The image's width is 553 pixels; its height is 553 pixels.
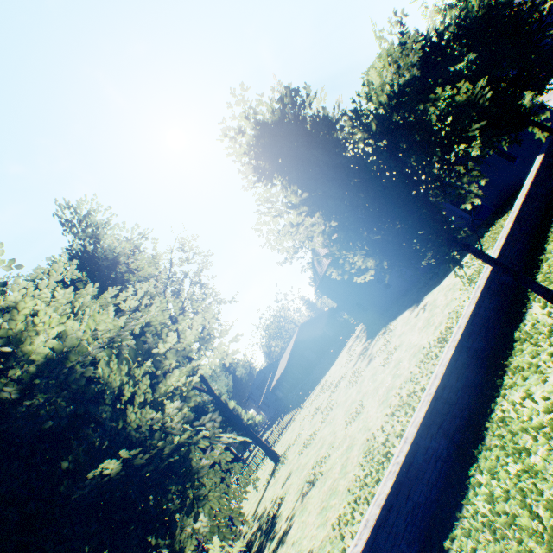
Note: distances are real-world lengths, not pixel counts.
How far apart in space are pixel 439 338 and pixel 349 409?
6.27 metres

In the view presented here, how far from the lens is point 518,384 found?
192 inches

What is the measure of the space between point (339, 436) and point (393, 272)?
1506cm

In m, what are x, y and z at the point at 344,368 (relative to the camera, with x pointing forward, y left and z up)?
(24.02, -5.89, -7.99)

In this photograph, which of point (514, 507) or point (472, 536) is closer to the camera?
point (514, 507)

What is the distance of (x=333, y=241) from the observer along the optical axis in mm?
5480

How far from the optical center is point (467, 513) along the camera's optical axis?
4031mm

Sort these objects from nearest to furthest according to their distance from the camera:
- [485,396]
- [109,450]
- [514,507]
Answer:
[109,450] → [514,507] → [485,396]

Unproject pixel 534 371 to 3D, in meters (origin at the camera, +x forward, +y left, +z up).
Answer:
(4.81, -4.49, -1.65)

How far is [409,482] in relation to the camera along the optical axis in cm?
484

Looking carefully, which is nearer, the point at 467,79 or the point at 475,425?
the point at 475,425

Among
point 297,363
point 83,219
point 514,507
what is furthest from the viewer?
point 297,363

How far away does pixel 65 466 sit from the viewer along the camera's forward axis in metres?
2.64

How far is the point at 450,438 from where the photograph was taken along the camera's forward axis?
17.3ft

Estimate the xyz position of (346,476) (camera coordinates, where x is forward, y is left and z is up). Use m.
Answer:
(8.62, -2.19, -6.23)

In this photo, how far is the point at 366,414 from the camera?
10.9 m

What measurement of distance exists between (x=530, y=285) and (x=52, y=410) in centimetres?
713

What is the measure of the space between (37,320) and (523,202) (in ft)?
42.0

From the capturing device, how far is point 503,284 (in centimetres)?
740

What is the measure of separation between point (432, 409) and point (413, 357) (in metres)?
5.69

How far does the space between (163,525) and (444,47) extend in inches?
516

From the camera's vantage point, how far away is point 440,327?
10.4 meters

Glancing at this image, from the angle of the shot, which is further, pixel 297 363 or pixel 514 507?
pixel 297 363
